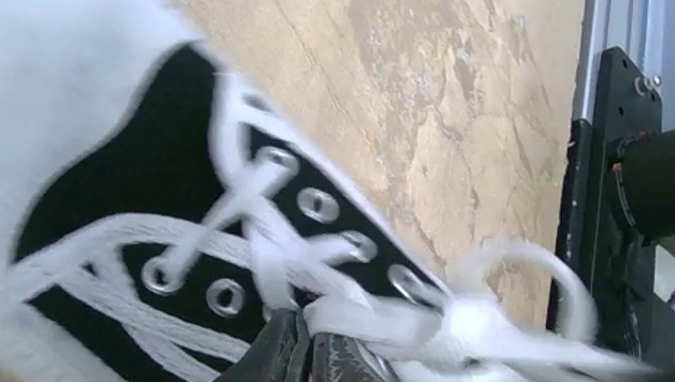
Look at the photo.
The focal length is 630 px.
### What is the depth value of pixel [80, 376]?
Approx. 153 mm

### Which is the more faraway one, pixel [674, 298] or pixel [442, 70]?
Pixel [674, 298]

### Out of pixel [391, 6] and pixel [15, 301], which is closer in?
Pixel [15, 301]

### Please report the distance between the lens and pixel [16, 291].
Approx. 153 mm

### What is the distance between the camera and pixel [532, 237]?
Approx. 331 mm

